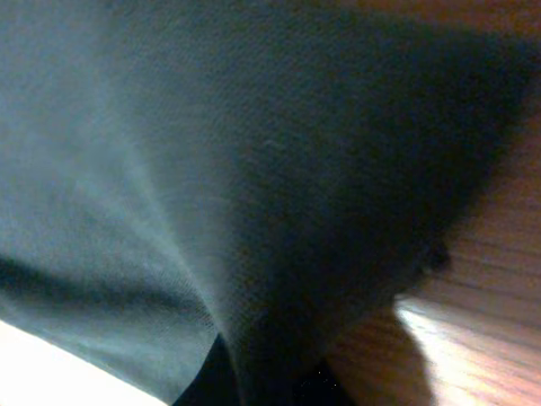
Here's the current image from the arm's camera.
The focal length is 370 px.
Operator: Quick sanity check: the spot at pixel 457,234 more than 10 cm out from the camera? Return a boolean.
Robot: false
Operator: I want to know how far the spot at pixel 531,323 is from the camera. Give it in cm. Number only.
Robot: 7.8
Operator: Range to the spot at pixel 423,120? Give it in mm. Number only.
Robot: 66
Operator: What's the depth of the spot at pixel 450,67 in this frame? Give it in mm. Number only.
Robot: 62
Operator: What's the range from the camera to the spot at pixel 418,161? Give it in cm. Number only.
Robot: 6.9
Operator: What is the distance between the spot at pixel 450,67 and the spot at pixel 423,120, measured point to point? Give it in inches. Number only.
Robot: 0.4
